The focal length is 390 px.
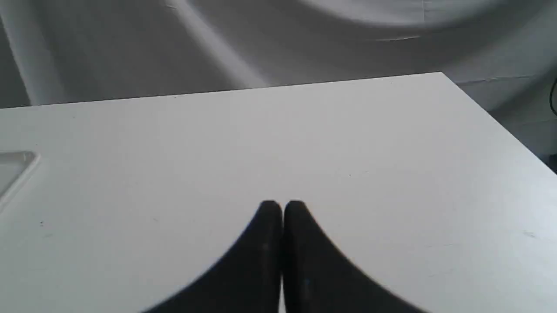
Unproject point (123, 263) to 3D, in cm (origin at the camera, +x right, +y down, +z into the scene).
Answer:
(-14.1, 10.6, 35.5)

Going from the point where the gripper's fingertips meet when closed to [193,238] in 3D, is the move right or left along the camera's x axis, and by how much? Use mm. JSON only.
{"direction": "left", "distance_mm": 85}

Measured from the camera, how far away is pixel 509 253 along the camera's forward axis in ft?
1.157

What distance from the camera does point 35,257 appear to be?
1.203 ft

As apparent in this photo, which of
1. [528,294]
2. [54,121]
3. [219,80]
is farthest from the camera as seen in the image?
[219,80]

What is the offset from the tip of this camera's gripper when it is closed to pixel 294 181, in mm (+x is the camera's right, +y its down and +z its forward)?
(16, 14, 335)

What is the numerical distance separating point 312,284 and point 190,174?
418mm

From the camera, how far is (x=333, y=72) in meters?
1.352

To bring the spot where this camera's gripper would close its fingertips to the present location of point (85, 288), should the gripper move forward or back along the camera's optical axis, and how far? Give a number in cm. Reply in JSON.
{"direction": "forward", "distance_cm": 21.2}

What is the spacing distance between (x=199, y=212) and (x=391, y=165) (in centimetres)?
23.5

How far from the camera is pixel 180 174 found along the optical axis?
474mm

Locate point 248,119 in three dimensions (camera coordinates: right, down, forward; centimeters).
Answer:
(-4.6, -4.2, 59.5)

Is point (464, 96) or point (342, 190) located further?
point (464, 96)

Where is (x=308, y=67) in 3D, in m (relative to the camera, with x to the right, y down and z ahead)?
(0.101, -0.271, 1.321)

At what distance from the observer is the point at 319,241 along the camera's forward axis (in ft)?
0.297

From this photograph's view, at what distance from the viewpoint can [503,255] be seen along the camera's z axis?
352 millimetres

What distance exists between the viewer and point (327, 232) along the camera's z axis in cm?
38.0

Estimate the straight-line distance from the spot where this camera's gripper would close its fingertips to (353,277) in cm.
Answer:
4.8

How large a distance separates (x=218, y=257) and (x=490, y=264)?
0.242 m

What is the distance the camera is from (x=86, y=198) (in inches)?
17.19

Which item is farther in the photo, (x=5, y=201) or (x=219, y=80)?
(x=219, y=80)

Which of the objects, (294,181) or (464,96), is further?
(464,96)

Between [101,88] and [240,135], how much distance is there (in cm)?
80.4

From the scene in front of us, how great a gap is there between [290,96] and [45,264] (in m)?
0.433

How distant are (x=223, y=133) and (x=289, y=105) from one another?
0.135m

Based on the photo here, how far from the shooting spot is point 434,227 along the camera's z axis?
38.5 centimetres

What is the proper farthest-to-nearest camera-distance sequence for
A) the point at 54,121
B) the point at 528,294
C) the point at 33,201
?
the point at 54,121, the point at 33,201, the point at 528,294
